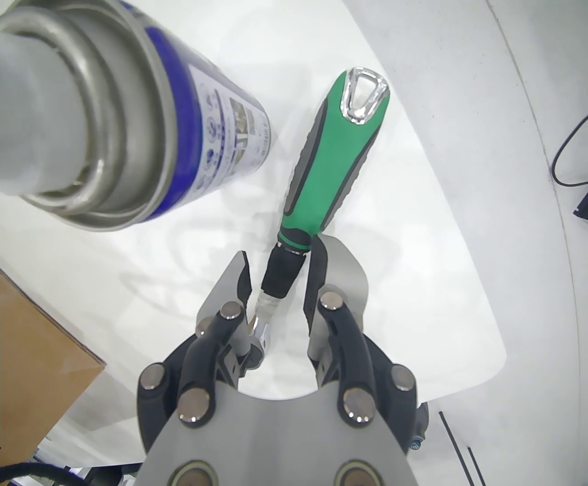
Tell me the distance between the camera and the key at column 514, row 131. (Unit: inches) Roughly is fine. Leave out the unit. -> No key in this image.
Locate the green-handled screwdriver and estimate the distance from the camera (inches). -> column 335, row 157, 4 inches
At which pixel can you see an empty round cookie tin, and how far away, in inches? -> Not in view.
Locate the blue spray can and estimate the distance from the camera (inches). -> column 216, row 114, 2 inches
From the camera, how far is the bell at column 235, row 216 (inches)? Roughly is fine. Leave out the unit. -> No bell in view.
